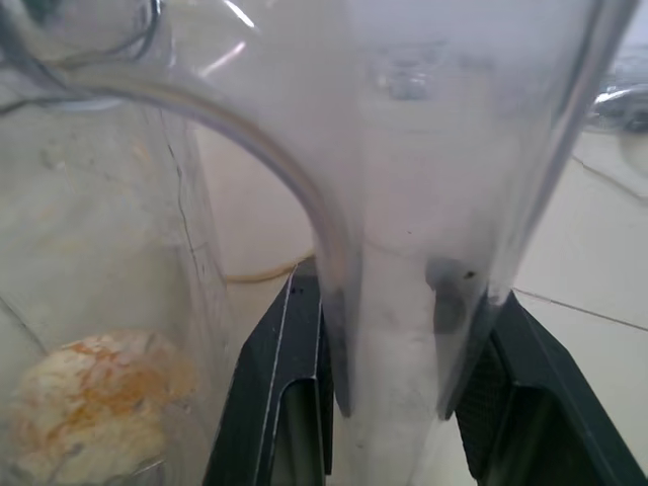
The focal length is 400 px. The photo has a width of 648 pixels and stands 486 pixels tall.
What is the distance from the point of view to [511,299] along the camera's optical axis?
7.6cm

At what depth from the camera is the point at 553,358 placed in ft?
0.224

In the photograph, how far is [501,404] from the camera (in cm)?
6.2

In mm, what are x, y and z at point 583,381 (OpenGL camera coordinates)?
(45, -24, -68)

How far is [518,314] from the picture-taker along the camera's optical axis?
0.073 meters

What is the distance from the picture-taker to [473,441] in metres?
0.072

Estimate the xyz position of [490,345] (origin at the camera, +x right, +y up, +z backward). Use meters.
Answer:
(0.029, -0.018, -0.067)

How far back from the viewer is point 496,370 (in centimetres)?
6.4

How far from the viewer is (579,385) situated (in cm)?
6.6

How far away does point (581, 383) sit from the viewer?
2.64 inches

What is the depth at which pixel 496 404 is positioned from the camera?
0.205 ft

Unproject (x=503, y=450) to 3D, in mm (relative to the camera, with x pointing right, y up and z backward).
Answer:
(30, -34, -64)
